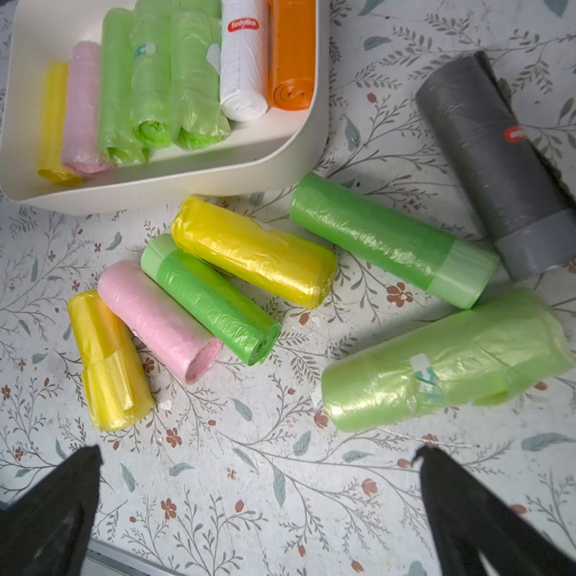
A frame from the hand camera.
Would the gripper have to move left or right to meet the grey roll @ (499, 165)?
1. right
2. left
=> 1. right
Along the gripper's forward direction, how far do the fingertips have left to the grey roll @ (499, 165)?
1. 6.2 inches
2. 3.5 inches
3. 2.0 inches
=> 1. 6.2 inches
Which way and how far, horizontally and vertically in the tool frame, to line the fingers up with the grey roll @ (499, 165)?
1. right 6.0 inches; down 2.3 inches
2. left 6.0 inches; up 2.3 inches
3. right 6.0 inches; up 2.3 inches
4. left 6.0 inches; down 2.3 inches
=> 3. right 6.0 inches; up 2.3 inches
